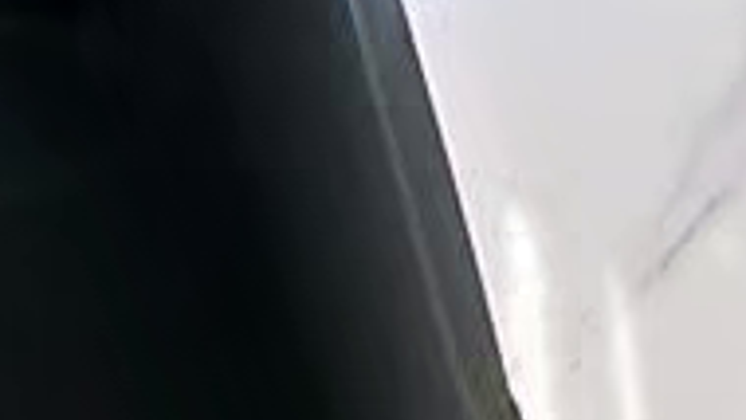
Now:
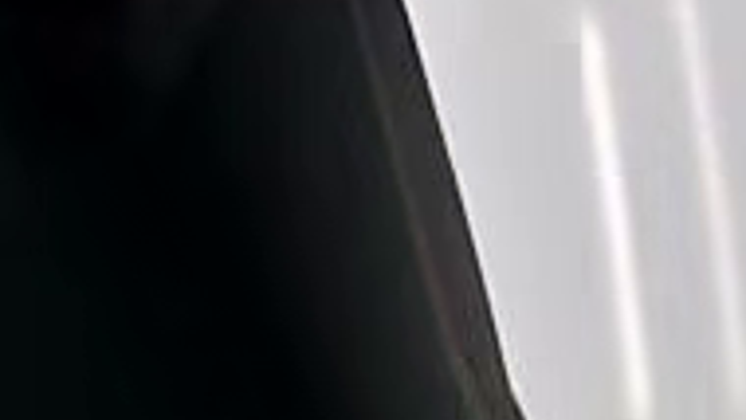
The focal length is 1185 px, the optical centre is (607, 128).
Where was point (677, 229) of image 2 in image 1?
out of view
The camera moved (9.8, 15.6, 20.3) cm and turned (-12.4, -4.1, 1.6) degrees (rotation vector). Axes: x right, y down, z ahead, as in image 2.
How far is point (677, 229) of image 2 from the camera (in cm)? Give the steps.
Same point in image 1: out of view, so can't triangulate
Depth by eye ≈ 62.5 cm
